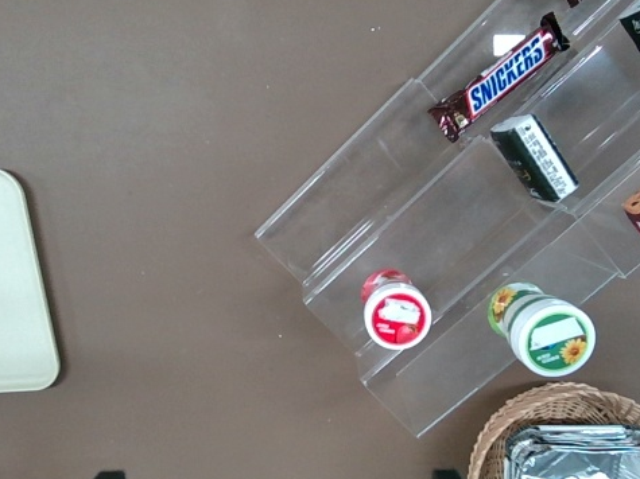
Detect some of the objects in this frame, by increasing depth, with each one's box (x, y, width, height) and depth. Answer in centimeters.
- white red container: [361, 269, 72, 81], 38.7 cm
- small black box: [490, 114, 88, 88], 41.6 cm
- chocolate bar: [428, 13, 141, 128], 48.6 cm

